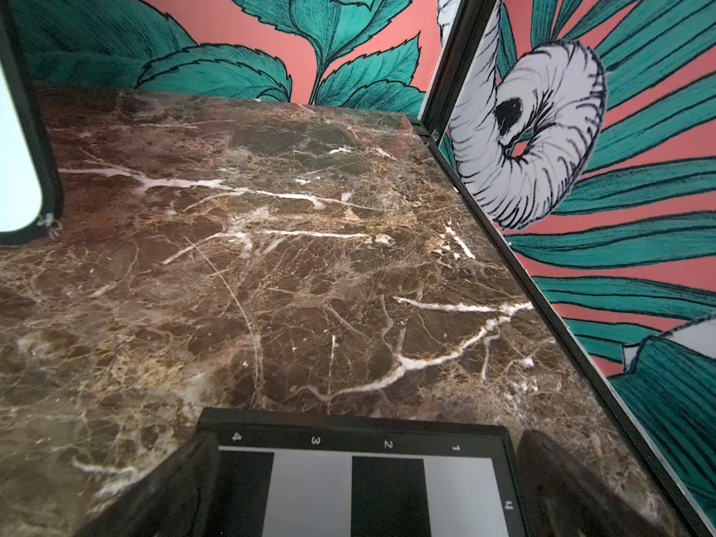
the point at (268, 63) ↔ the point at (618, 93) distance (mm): 356
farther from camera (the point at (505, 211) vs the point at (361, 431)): point at (505, 211)
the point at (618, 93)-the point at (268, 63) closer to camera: point at (618, 93)
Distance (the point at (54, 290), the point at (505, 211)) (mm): 417
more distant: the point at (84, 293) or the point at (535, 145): point at (535, 145)
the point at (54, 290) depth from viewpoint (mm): 176
